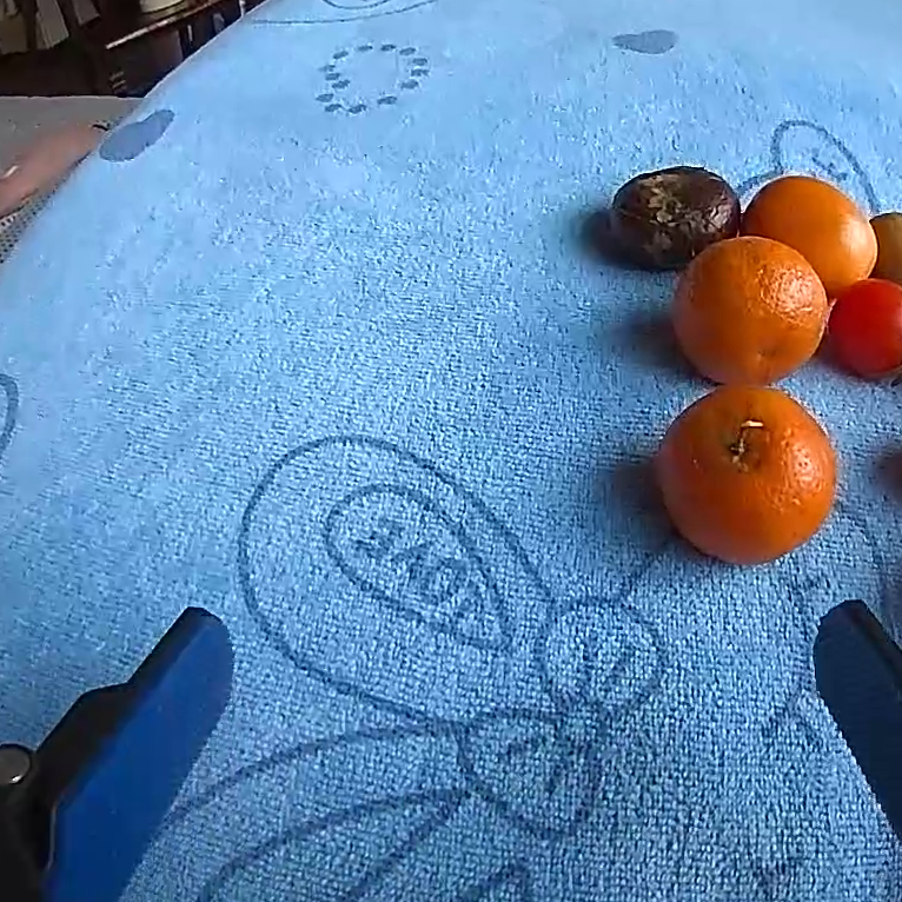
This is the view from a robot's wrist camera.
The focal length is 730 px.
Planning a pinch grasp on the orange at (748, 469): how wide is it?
Probably around 3.6 centimetres.
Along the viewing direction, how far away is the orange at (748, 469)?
The camera is 13.7 centimetres from the orange at (748, 469).
